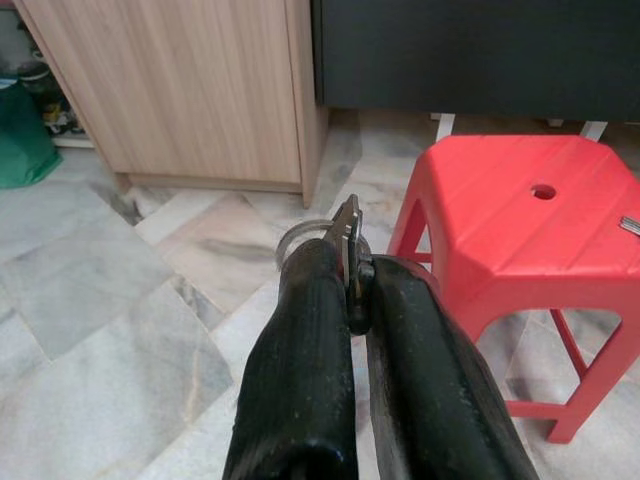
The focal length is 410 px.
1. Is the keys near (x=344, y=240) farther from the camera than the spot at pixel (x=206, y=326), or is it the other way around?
the spot at pixel (x=206, y=326)
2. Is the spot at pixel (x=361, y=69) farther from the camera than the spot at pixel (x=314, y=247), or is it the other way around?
the spot at pixel (x=361, y=69)
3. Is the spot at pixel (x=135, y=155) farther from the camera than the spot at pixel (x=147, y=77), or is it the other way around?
the spot at pixel (x=135, y=155)
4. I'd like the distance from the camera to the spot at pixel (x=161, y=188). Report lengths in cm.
around 119.6 centimeters
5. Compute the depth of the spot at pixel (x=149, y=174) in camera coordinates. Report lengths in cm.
around 112.6 centimeters
